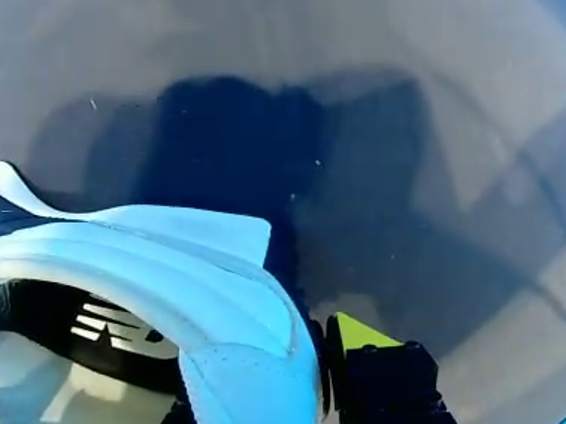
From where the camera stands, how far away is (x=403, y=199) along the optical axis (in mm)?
153

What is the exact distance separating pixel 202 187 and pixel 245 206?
0.022m

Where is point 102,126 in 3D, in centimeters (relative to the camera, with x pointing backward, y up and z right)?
(-13.4, 4.1, -9.0)

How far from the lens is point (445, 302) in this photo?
0.166 meters

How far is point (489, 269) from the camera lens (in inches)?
6.55

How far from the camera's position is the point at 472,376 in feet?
0.592

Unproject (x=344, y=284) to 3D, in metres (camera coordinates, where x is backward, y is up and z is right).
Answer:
(-0.157, -0.037, 0.031)

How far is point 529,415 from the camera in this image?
20.7 centimetres

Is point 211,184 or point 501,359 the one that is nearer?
point 211,184

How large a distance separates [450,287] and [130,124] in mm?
195

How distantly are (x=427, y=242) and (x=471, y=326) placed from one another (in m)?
0.075

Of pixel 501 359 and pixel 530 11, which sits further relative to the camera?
pixel 501 359

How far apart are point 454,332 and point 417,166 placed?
0.365ft

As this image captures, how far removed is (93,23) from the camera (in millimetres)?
124

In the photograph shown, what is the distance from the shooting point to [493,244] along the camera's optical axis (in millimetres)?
164

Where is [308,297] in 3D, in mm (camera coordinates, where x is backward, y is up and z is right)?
(-157, -44, 12)

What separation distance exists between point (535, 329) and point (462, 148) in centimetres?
17.1

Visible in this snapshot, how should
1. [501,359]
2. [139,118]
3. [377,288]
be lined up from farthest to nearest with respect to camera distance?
[501,359]
[377,288]
[139,118]

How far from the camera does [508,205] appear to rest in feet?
0.528

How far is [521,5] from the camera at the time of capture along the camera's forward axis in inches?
5.51

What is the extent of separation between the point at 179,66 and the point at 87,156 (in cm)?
6.4

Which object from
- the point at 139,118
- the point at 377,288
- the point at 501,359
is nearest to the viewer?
the point at 139,118

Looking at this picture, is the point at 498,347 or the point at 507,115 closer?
the point at 507,115
